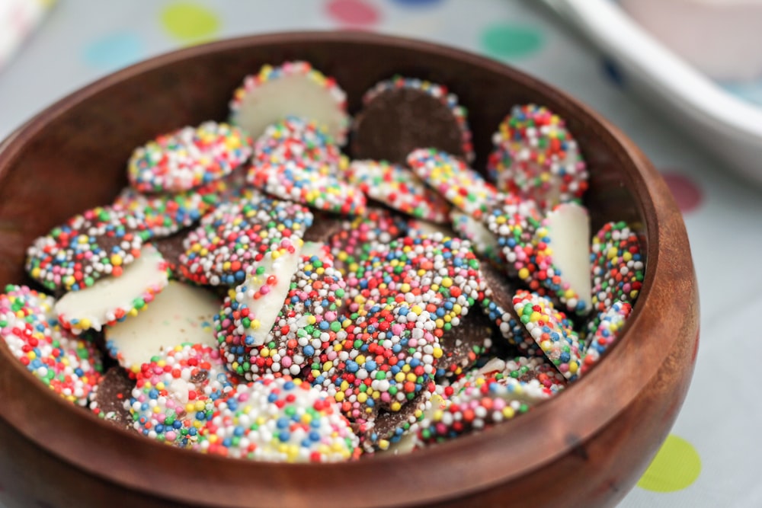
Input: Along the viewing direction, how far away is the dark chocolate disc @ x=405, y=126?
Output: around 33 centimeters
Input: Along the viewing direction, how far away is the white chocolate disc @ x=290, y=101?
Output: around 34 centimeters
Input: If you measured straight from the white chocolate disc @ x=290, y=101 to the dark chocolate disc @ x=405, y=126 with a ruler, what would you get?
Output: around 3 centimeters
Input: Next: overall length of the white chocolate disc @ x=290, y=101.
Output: around 3 centimeters
